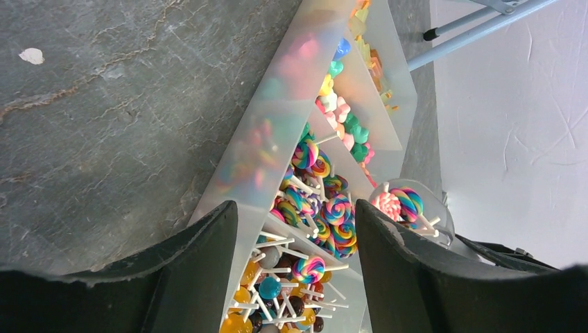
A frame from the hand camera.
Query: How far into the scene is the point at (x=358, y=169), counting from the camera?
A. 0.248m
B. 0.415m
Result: A
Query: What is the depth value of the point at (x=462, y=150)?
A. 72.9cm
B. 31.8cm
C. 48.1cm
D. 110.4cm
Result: A
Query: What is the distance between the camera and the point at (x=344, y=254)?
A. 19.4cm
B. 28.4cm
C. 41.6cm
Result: B
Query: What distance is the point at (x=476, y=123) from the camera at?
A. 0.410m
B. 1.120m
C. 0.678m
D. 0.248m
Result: C
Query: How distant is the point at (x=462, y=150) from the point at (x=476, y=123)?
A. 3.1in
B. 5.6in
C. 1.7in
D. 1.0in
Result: A
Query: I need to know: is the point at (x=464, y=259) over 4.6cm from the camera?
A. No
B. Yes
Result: B
